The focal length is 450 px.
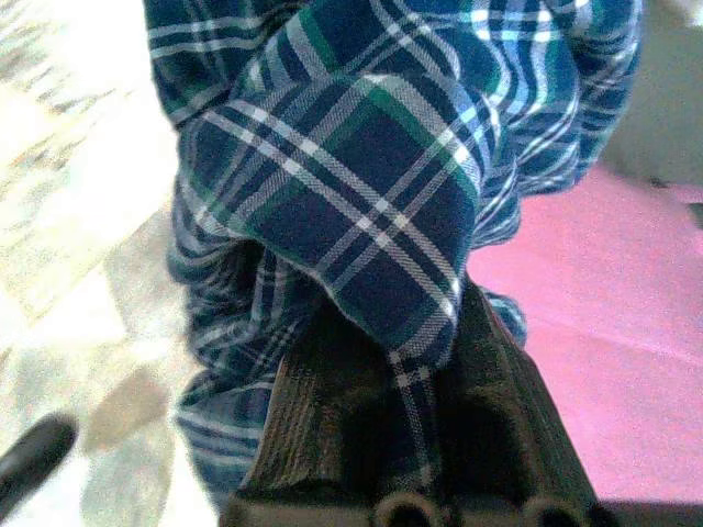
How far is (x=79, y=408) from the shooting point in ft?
2.327

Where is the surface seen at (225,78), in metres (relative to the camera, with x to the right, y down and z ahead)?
(-0.025, -0.036, 0.091)

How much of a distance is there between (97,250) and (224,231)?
0.916 m

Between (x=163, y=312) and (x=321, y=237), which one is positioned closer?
(x=321, y=237)

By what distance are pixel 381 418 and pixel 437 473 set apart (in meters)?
0.011

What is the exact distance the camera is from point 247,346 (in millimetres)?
102

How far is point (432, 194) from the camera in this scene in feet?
0.198

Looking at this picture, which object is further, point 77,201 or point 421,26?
point 77,201

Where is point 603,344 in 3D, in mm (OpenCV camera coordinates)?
(272, 94, 482)

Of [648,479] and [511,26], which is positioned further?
[648,479]

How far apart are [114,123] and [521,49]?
1130 millimetres

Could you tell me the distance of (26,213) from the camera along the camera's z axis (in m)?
0.867

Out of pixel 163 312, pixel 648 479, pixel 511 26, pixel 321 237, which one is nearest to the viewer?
pixel 321 237

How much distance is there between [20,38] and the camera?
1096mm

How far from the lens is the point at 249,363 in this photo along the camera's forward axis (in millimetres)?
103

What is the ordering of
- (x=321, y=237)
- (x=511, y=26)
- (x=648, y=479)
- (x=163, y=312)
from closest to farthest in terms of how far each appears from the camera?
1. (x=321, y=237)
2. (x=511, y=26)
3. (x=648, y=479)
4. (x=163, y=312)

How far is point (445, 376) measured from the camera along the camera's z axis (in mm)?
63

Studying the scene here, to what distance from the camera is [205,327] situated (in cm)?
10.9

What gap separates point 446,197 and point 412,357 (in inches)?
0.88

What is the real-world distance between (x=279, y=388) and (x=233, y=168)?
32mm

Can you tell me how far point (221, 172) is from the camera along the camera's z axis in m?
0.067

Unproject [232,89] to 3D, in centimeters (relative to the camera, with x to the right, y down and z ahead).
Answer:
(-2.4, -3.3, 9.0)

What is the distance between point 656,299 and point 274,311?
58.6 cm
